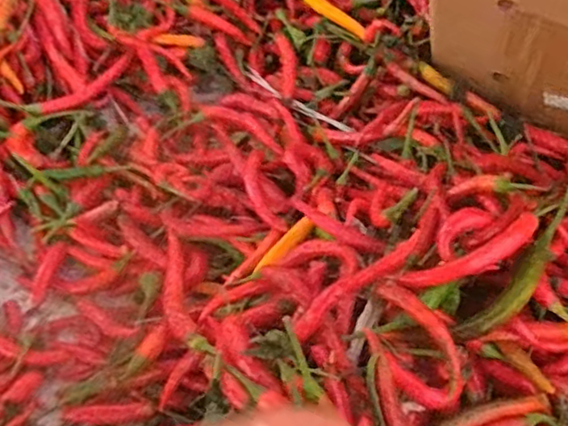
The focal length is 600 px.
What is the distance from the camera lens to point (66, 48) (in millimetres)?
476

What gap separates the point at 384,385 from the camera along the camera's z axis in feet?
0.845

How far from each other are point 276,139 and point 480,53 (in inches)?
5.86

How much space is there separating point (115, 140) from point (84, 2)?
124 mm

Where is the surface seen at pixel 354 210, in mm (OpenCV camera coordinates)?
(39, -1, 320)

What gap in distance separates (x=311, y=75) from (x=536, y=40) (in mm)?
170

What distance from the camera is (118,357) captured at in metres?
0.342

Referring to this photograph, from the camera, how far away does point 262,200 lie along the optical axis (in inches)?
14.30

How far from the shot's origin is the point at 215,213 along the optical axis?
399 millimetres

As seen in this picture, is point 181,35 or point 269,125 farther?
point 181,35

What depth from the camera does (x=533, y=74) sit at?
0.372 meters

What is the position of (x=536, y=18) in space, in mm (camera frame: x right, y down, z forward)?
(140, -107, 317)

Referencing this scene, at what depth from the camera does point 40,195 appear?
1.338 ft

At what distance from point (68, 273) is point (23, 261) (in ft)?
0.106

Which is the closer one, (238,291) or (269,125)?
(238,291)

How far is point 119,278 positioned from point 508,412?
241 mm

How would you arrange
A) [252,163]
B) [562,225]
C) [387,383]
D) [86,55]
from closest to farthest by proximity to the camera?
[387,383], [562,225], [252,163], [86,55]

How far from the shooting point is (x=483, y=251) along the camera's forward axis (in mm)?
265

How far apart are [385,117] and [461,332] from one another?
175mm

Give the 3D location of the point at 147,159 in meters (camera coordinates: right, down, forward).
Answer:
(-0.086, -0.035, 0.416)

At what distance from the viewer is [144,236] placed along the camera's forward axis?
1.261 ft

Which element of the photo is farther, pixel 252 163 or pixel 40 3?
pixel 40 3

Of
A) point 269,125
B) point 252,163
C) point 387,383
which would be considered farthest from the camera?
point 269,125
